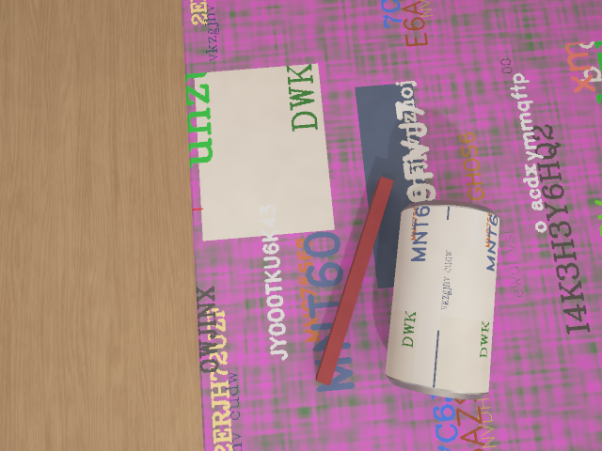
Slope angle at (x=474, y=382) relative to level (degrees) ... 27
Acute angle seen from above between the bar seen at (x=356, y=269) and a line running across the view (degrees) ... 71
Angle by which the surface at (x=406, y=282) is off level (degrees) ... 61
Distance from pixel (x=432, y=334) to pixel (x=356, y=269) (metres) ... 0.08
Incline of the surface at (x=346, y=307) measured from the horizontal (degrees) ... 1
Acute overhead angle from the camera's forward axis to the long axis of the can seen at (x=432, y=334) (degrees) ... 7
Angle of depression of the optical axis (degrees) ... 80
